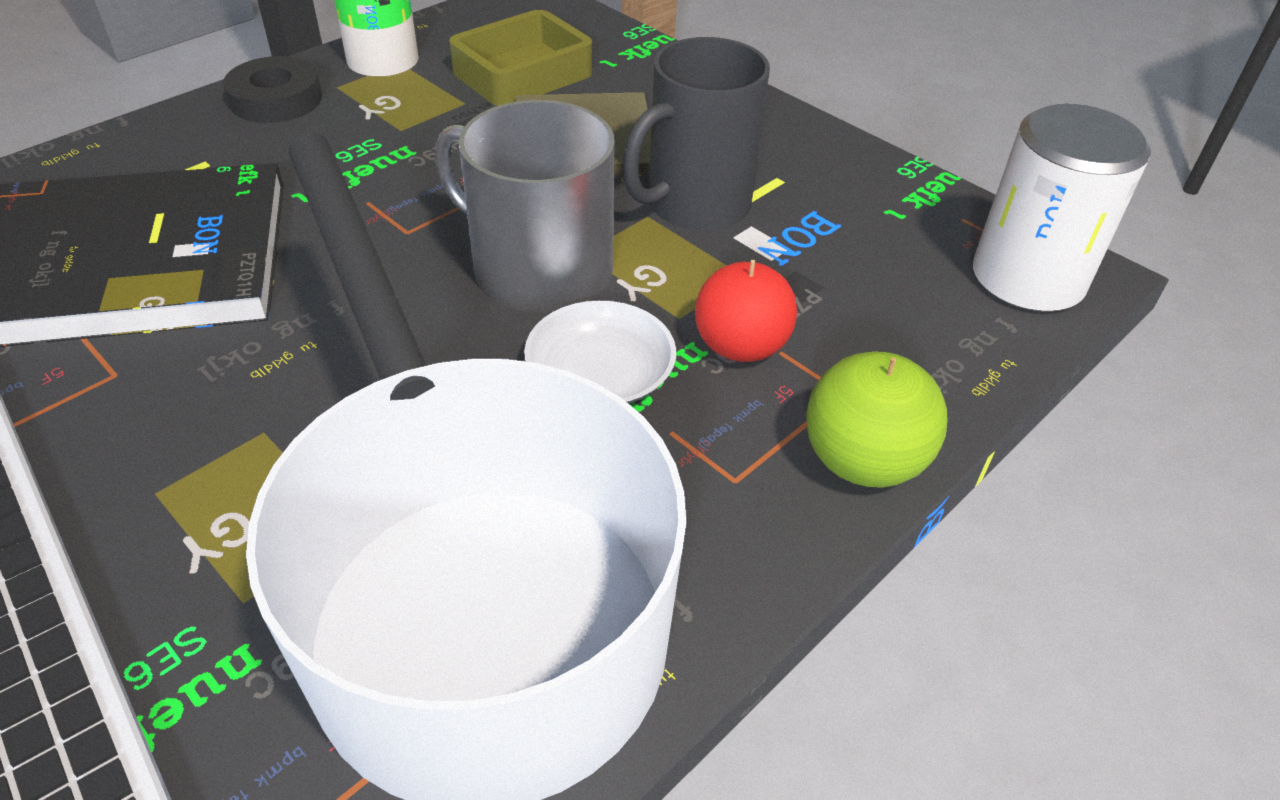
Operator: Which is the far one, the pot @ 465,554 or the spot at 610,186?
[1] the pot @ 465,554
[2] the spot at 610,186
Robot: 2
Operator: Which is the far one, the spot at 565,603 or the bowl @ 605,346?
[1] the spot at 565,603
[2] the bowl @ 605,346
Robot: 2
Operator: Which is the far one, the tray @ 519,47 or the spot at 501,364?
[1] the tray @ 519,47
[2] the spot at 501,364
Robot: 1
Operator: Which is the far one, the can @ 1058,205 or the spot at 430,0?
[1] the can @ 1058,205
[2] the spot at 430,0
Robot: 2
Operator: Which is the far one, the spot at 341,453 or the spot at 1033,344?
[1] the spot at 1033,344
[2] the spot at 341,453
Robot: 1
Operator: Not the pixel distance, the real one: how far is the pot @ 465,554 from the tray @ 519,47?
[1] 53.0 cm
[2] 87.9 cm
Robot: 1
Operator: how far is the spot at 526,131 from the bowl @ 605,346 in real life
[1] 22.6 cm
[2] 33.9 cm
[3] 15.0 cm
[4] 10.0 cm
Robot: 3
Operator: Please tell me the depth of the spot at 526,131 as seen from the camera.
[1] 29.8 cm
[2] 14.5 cm
[3] 61.4 cm
[4] 126.7 cm
Robot: 3
